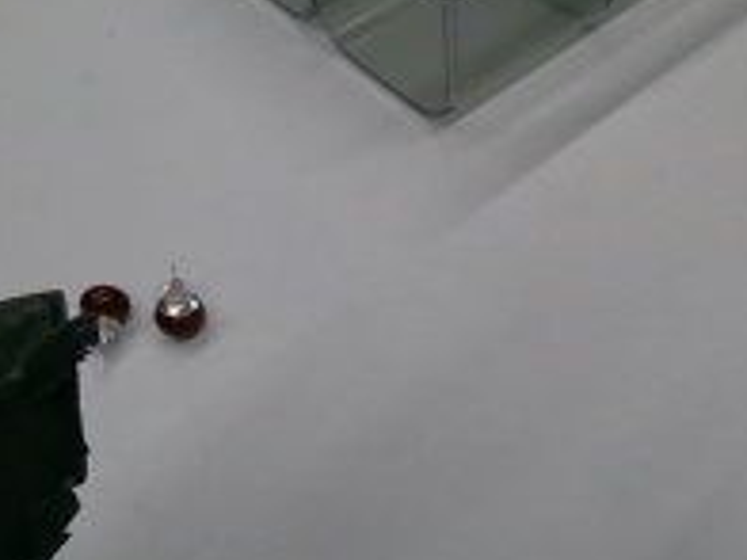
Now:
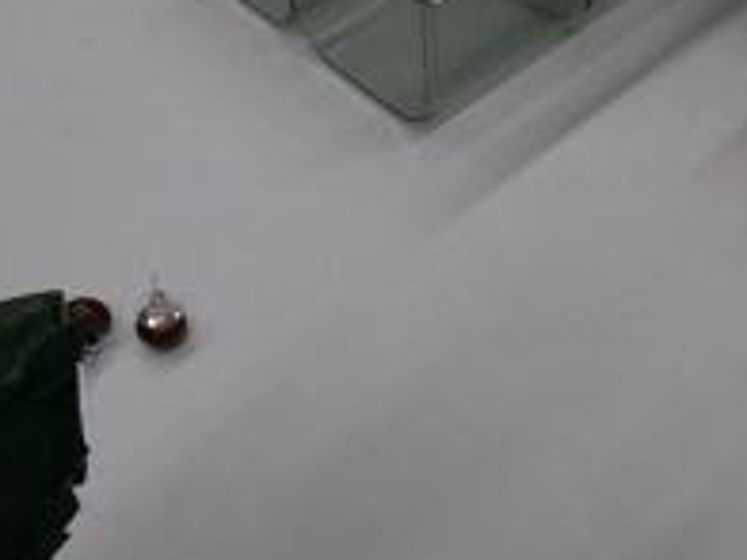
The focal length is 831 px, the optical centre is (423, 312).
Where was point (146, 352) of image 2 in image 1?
[165, 340]
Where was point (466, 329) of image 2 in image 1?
[482, 323]
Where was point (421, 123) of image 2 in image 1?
[440, 117]
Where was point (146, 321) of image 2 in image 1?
[165, 310]
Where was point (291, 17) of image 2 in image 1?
[312, 10]
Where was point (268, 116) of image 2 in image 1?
[288, 108]
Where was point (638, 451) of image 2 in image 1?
[651, 447]
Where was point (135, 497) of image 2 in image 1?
[152, 483]
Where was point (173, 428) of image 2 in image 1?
[190, 416]
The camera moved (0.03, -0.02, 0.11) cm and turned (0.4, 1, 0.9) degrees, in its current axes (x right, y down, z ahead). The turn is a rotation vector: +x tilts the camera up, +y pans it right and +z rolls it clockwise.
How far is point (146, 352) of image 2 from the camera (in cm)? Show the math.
In image 1: (165, 340)
Lens distortion: small
With the camera's turn undone = (165, 340) rotated by (-0.4, -1, -0.9) degrees = (149, 350)
Shift in x = 149 - 146 = 3 px, too small to triangulate
Depth by eye: about 19.4 cm
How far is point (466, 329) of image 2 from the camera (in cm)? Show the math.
In image 1: (482, 323)
Lens distortion: small
With the camera's turn undone = (482, 323) rotated by (-0.4, -1, -0.9) degrees = (468, 328)
Shift in x = 468 - 466 = 2 px, too small to triangulate
Depth by eye: about 19.4 cm
